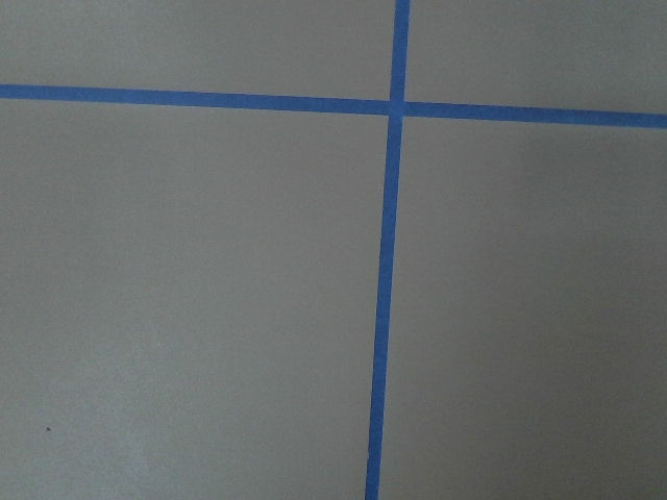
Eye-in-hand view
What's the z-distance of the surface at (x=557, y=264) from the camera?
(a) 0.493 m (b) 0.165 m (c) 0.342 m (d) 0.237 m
c
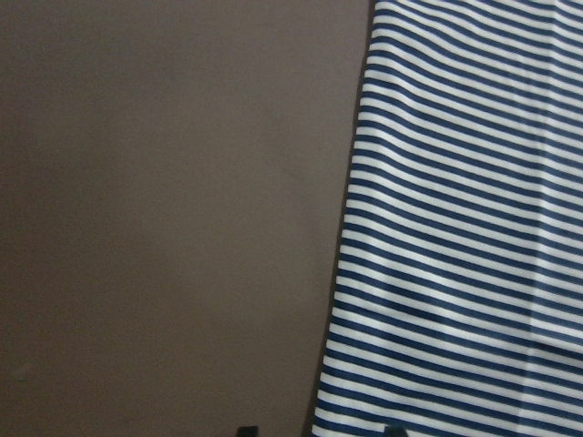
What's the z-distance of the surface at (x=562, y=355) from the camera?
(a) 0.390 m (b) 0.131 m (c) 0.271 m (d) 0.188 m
d
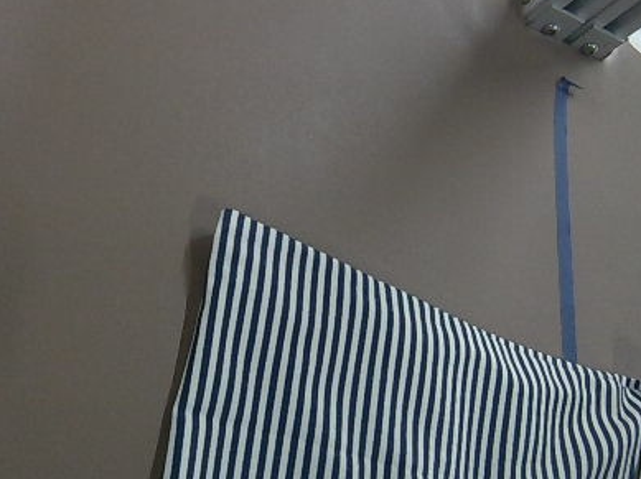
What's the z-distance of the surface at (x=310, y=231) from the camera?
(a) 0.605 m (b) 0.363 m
b
